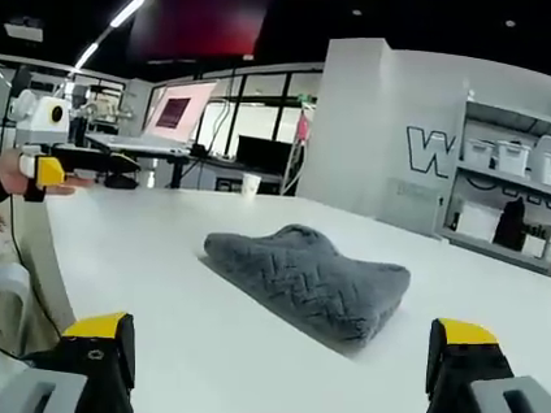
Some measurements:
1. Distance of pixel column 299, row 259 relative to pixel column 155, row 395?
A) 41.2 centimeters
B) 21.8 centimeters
B
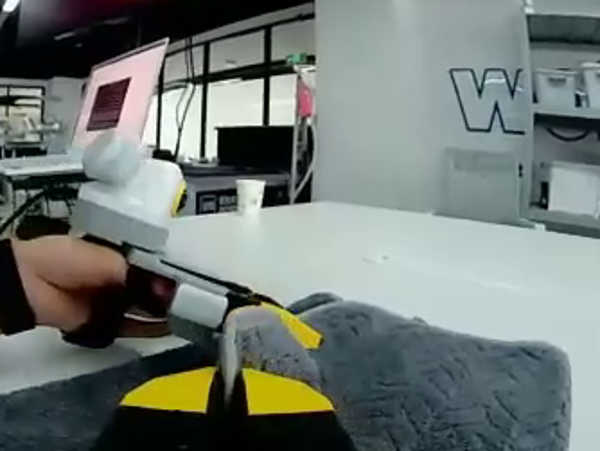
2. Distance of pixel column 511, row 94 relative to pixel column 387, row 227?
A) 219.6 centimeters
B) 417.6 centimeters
A
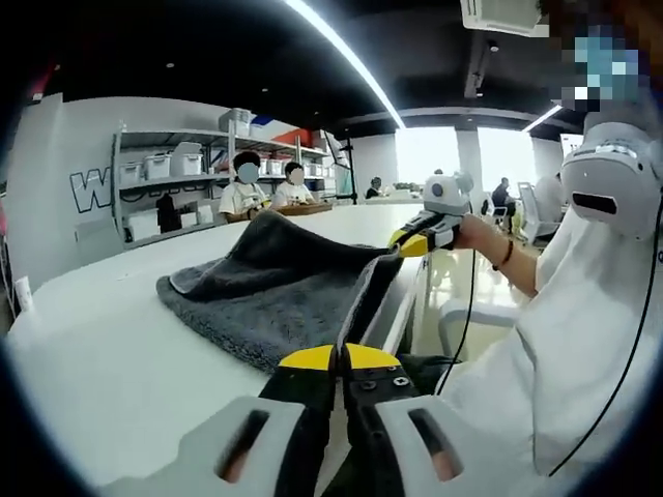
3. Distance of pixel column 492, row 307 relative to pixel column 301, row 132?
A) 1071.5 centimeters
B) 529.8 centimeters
B
